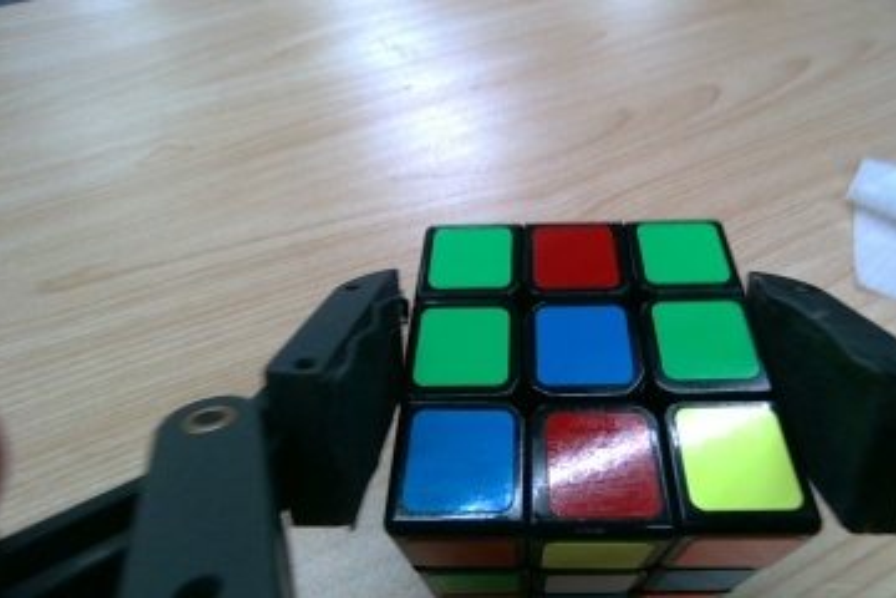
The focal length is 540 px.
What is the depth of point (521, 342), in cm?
7.9
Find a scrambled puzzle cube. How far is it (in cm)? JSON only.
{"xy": [588, 374], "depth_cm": 7.6}
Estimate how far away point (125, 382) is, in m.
0.15
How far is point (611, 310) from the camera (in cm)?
8.3
